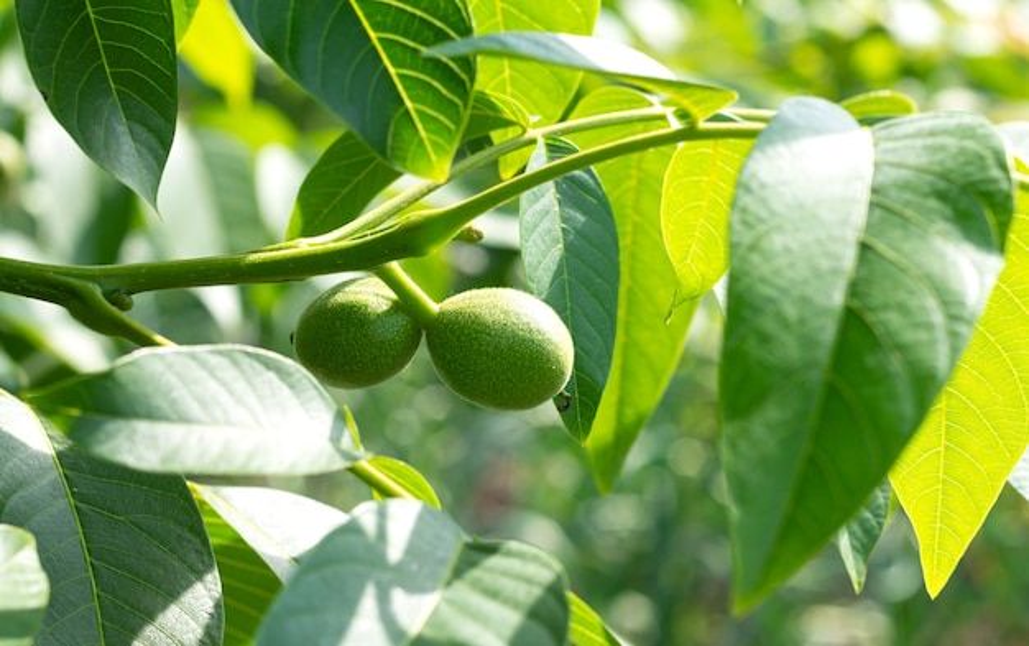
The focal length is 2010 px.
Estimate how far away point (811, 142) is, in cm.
45.3
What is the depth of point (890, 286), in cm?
42.5
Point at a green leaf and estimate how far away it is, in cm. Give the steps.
Position in the image: (844, 311)
Edges: (745, 607), (913, 119)
Span in the image = √((913 - 745)² + (607 - 119)²) = 516 px
Physical span ≈ 10.8 cm
Distance = focal length × physical span / span in the image = 2010 × 10.8 / 516 = 42.1 cm
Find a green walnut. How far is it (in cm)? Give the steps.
Position in the image: (500, 349)
Edges: (426, 327), (571, 370)
Span in the image = √((571 - 426)² + (370 - 327)²) = 151 px
Physical span ≈ 4.2 cm
Distance = focal length × physical span / span in the image = 2010 × 4.2 / 151 = 55.9 cm
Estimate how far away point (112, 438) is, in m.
0.44
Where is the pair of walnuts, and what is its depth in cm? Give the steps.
Position in the image: (457, 341)
Edges: (296, 327), (572, 354)
Span in the image = √((572 - 296)² + (354 - 327)²) = 277 px
Physical span ≈ 7.8 cm
Distance = focal length × physical span / span in the image = 2010 × 7.8 / 277 = 56.6 cm
